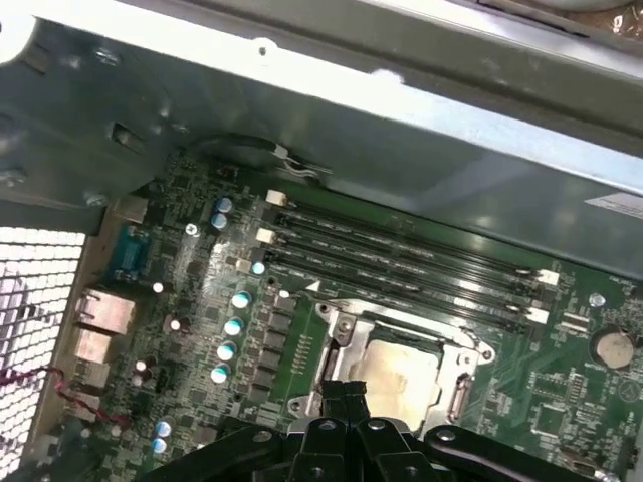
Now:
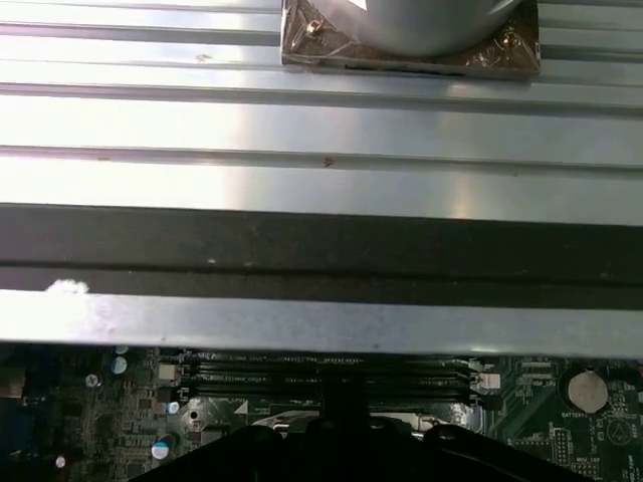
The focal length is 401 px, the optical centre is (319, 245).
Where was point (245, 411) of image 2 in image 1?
[316, 289]
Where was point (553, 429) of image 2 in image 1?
[573, 373]
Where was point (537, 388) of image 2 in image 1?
[570, 336]
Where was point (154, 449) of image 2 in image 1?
[234, 299]
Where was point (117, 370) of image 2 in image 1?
[216, 224]
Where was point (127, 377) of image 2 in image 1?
[221, 234]
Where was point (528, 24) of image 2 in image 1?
out of view
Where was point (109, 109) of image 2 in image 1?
out of view
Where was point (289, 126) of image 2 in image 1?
hidden
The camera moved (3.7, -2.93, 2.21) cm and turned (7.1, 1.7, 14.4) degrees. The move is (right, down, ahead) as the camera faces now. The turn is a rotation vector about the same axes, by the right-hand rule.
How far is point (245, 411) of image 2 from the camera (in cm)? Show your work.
Same point in image 1: (316, 289)
Lens distortion: small
Corrected for the turn = (316, 289) rotated by (-7.1, -1.7, -14.4) degrees = (322, 341)
Disparity in x = 322 - 245 = 77 px
Pixels from centre = 322 - 319 = 3 px
Depth = (focal length × move right - pixels from centre × move ahead) / disparity = (401 × 3.7 - 3 × 2.21) / 77 = (1483.7 - 6.63) / 77 = 1477.07 / 77 = 19.2 cm
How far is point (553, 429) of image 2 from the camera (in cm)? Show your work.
Same point in image 1: (573, 373)
Lens distortion: small
Corrected for the turn = (573, 373) rotated by (-7.1, -1.7, -14.4) degrees = (596, 358)
Disparity in y = 358 - 429 = -71 px
Pixels from centre = 358 - 245 = 113 px
Depth = (focal length × move down - pixels from centre × move ahead) / disparity = (401 × (-2.93) - 113 × 2.21) / (-71) = (-1174.93 - 249.73) / (-71) = -1424.66 / (-71) = 20.1 cm
